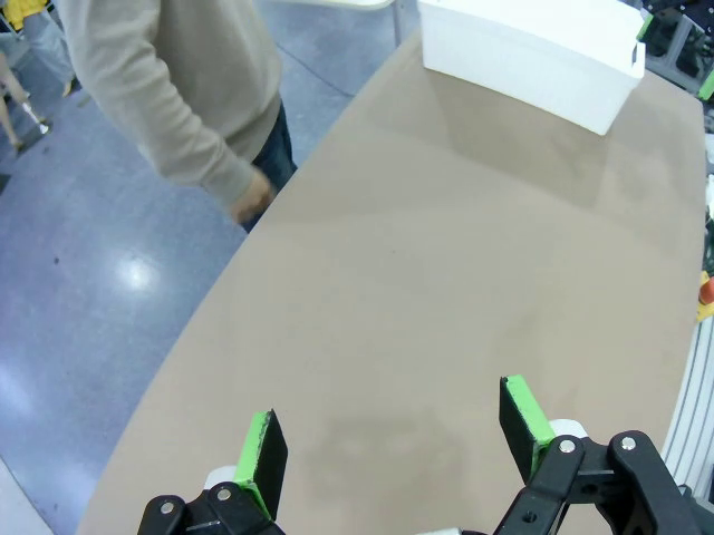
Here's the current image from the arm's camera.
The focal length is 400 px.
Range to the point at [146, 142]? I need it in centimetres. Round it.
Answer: About 49 cm.
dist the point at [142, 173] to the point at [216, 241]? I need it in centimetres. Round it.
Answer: Somewhere around 68 cm.
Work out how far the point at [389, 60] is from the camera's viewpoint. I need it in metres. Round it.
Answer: 0.64 m.
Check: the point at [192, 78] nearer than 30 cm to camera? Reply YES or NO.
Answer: NO
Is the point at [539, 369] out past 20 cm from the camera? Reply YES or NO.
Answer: YES
